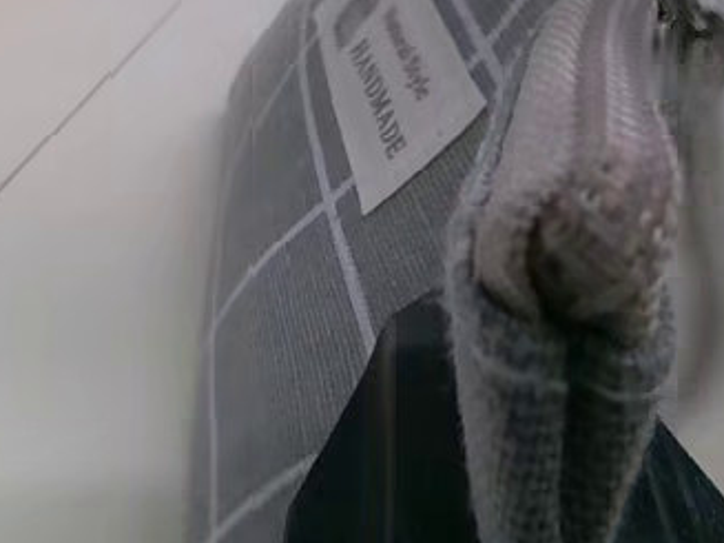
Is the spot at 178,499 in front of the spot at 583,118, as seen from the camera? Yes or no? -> No
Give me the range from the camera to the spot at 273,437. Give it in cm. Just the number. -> 12.9
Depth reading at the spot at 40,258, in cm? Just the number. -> 22.3
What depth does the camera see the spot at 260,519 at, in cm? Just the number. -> 12.5
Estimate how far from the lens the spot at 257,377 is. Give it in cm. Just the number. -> 13.9
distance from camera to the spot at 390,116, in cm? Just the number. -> 14.2
